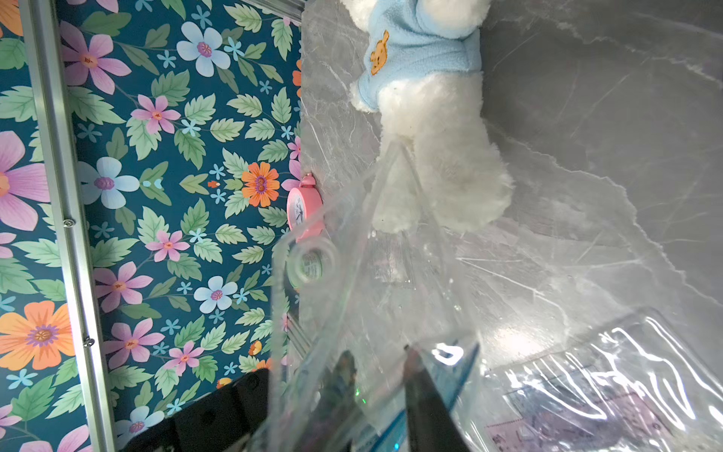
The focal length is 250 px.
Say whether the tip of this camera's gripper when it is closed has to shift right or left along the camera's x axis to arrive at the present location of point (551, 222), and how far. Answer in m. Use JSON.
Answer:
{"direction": "right", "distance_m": 0.158}

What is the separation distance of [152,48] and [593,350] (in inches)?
29.84

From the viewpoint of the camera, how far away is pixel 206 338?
63.6 centimetres

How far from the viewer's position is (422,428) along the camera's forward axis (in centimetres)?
6.2

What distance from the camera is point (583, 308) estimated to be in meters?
0.21

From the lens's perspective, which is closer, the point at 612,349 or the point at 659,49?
the point at 659,49

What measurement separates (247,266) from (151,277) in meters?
0.19

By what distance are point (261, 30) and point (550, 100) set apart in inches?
24.35

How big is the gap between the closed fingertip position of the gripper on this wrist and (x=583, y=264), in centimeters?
20.9

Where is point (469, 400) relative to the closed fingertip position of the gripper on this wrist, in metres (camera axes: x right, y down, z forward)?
(0.114, 0.150, 0.206)

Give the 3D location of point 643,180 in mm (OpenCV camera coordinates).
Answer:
(194, -26, 181)

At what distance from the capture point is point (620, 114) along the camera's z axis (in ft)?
0.61

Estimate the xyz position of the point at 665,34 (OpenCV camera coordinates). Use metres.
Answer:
(0.195, -0.116, 0.168)

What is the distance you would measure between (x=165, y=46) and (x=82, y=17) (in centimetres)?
10.3

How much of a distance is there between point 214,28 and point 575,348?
751 mm

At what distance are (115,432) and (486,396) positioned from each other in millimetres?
777

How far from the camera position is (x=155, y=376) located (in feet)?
1.90

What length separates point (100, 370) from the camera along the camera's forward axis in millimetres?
487

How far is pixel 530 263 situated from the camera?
24.1 centimetres

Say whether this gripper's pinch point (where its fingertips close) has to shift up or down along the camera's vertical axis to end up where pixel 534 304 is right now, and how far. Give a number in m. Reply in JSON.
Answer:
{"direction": "down", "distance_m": 0.024}

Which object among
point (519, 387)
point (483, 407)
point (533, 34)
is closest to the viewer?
point (533, 34)

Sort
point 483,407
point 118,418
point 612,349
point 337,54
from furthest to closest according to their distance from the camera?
point 118,418 > point 337,54 > point 483,407 > point 612,349

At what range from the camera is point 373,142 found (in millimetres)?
401

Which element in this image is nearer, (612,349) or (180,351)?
(612,349)

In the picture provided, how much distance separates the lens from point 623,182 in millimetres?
189

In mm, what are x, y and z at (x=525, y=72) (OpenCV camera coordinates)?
(140, -127, 233)

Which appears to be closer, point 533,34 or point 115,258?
point 533,34
